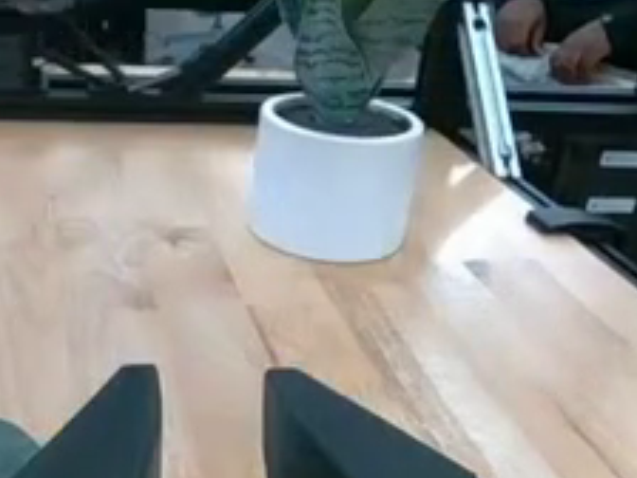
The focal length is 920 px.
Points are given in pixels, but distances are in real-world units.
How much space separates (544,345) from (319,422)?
43.5 centimetres

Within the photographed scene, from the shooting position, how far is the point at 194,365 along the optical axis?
433 millimetres

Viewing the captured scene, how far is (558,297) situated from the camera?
0.57 metres

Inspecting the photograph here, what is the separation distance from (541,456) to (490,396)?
4.4 centimetres

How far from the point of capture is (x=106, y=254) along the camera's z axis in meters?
0.52

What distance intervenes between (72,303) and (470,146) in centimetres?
43.2

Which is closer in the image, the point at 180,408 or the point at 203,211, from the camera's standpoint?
the point at 180,408

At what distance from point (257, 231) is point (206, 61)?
0.19 metres

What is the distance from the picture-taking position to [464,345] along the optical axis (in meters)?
0.49

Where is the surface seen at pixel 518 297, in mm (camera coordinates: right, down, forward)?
(109, 33, 560)

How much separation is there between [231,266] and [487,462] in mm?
196

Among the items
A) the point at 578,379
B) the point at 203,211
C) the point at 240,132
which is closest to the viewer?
the point at 578,379

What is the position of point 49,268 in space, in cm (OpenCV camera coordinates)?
(-15.0, 1.7, 49.7)

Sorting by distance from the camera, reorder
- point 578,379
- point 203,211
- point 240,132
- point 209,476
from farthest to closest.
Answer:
point 240,132 → point 203,211 → point 578,379 → point 209,476

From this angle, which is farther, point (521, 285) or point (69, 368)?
point (521, 285)

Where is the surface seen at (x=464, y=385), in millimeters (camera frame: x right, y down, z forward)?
(65, 69, 457)

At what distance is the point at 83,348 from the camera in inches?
16.88

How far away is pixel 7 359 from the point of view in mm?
407

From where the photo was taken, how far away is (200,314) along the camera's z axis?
47.8 cm

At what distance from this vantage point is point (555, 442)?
1.399ft

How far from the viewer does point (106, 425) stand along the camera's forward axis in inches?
3.40

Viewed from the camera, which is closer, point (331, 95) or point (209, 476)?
point (209, 476)
